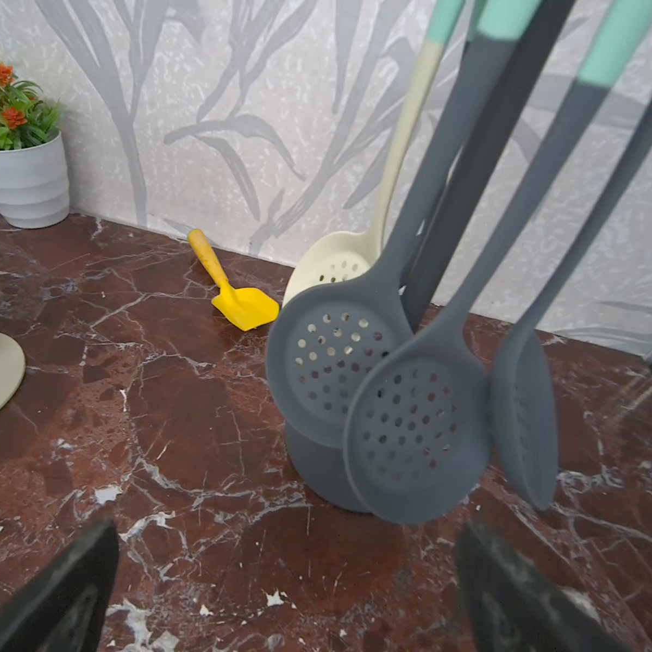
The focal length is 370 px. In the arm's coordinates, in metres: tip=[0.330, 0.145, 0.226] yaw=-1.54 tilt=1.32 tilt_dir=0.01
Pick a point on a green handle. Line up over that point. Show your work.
Green handle: at (638, 21)
Spot straight below the gripper: below the picture
Offset right in the picture ~ 0.101 m
Offset up in the picture ~ 0.105 m
Picture right, in the arm's axes = (cos(yaw), sin(yaw)) = (cos(-1.54), sin(-1.54)) = (0.031, -1.000)
Picture up, in the arm's axes = (-sin(yaw), cos(yaw)) = (1.000, 0.031)
Move = offset right * picture right + offset up * picture up = 0.101 * (0.031, -1.000) + 0.105 * (1.000, 0.031) = (0.108, -0.098) m
Goal = tip + move = (0.330, 0.145) + (0.108, -0.098) = (0.438, 0.047) m
Length of the move = sqrt(0.108**2 + (-0.098)**2) = 0.146 m
Lined up before the move (within 0.02 m)? 0.146 >= 0.02, so no
